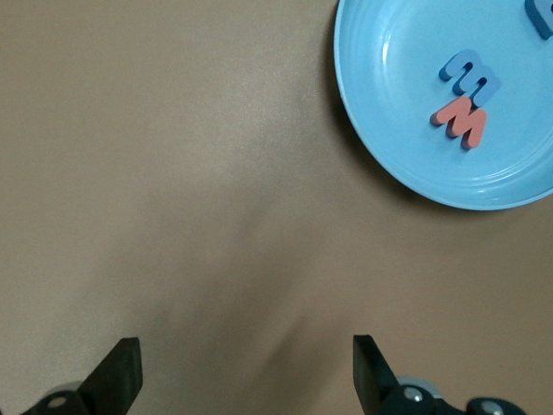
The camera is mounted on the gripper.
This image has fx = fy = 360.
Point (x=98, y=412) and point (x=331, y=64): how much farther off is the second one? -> 12.8 centimeters
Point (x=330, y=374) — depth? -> 25.2 centimeters
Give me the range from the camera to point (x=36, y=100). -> 22.4 centimeters
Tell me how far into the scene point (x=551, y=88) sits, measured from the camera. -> 25.0 centimeters
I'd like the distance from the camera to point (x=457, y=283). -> 25.7 centimeters
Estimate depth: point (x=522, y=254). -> 26.1 centimeters
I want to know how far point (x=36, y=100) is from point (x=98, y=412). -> 19.8 centimeters
